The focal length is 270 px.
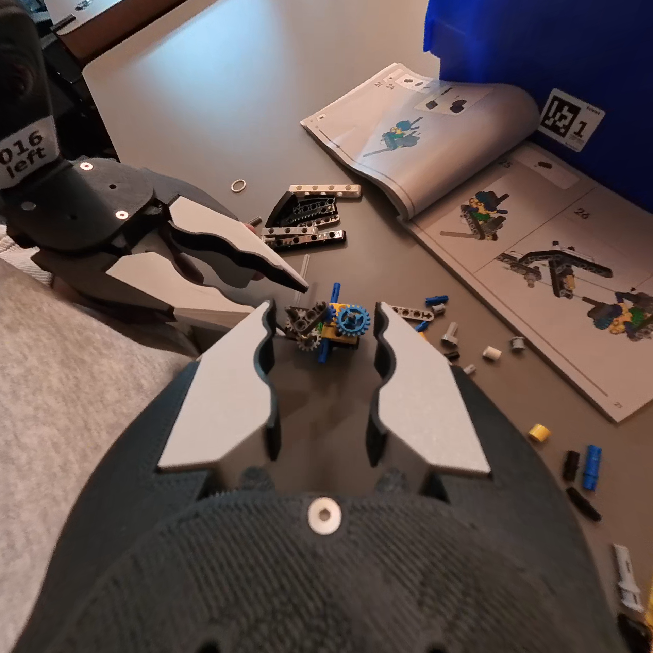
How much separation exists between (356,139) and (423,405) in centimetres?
27.8

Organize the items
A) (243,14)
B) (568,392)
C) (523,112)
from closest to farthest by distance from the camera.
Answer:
1. (568,392)
2. (523,112)
3. (243,14)

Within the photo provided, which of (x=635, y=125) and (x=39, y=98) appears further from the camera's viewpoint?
(x=635, y=125)

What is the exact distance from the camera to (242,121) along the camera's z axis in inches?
12.85

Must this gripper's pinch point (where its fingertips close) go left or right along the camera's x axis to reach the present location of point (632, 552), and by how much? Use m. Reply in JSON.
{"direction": "right", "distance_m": 0.155}

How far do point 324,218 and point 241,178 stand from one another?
11.7cm

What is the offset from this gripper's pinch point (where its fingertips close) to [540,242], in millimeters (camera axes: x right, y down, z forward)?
(156, -47, 46)

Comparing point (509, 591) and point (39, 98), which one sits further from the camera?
point (39, 98)

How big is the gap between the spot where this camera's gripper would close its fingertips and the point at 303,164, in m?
0.201

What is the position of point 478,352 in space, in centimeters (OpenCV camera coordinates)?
(10.3, 1.8, 18.6)

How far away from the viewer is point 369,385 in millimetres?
194

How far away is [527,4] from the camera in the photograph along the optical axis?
0.175 metres

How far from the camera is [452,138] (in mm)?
214

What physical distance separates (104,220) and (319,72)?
12.63 inches

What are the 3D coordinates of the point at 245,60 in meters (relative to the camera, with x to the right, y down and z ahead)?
(-0.110, -0.360, 0.370)

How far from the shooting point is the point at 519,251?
20.0cm

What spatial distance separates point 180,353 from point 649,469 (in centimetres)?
29.4

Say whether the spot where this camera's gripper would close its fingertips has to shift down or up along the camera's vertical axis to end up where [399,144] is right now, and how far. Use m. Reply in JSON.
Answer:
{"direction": "up", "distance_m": 0.143}

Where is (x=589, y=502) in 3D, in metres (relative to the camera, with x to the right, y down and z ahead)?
(0.143, 0.096, 0.149)

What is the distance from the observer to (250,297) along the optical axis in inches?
9.48

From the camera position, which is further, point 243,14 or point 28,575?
point 243,14

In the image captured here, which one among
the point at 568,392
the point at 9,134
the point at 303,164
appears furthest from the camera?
the point at 303,164

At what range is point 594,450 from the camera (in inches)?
5.99

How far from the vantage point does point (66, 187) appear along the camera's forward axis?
0.514 ft

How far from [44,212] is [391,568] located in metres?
0.217

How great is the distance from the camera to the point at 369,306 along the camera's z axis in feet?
0.703

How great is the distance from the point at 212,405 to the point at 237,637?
0.048m
